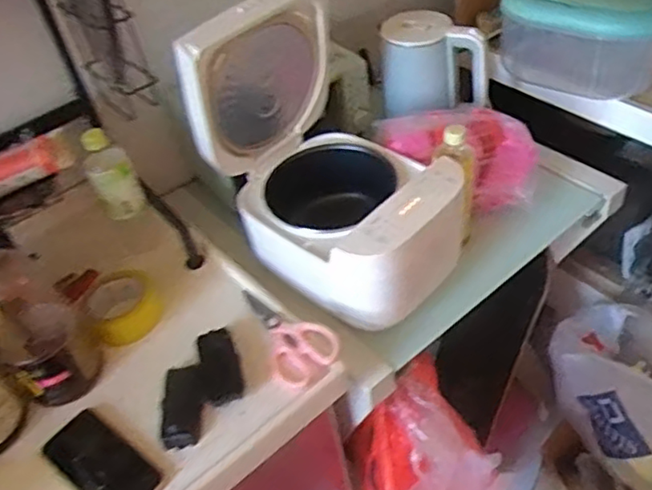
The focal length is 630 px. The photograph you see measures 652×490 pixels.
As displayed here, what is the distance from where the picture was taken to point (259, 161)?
0.95 meters

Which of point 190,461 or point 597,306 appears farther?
point 597,306

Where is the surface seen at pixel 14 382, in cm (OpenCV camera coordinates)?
(-36.9, 16.4, 74.5)

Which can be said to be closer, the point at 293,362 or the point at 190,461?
the point at 190,461

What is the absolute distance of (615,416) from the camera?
1.11m

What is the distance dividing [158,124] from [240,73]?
0.27m

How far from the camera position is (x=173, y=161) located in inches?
44.11

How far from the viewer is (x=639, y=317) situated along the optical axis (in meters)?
1.26

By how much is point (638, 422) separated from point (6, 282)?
3.382 ft

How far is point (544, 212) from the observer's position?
100.3 centimetres

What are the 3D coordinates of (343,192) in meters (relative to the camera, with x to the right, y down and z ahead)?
(0.028, -0.085, 1.007)

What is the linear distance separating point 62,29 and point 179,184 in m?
0.39

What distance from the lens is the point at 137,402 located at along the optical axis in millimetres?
774

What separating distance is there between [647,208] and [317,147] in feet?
2.33

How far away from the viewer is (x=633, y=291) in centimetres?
128.2

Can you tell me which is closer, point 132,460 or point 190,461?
point 190,461

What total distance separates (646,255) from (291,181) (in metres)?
0.78

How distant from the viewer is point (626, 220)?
1.28 m

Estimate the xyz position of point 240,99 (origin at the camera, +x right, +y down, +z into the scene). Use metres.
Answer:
(-0.115, -0.197, 0.853)

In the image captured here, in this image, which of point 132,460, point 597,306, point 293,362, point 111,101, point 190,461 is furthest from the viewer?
point 597,306

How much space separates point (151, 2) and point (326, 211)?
1.325ft

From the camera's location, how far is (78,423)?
0.76 metres

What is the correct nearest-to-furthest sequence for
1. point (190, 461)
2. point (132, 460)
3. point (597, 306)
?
point (190, 461), point (132, 460), point (597, 306)
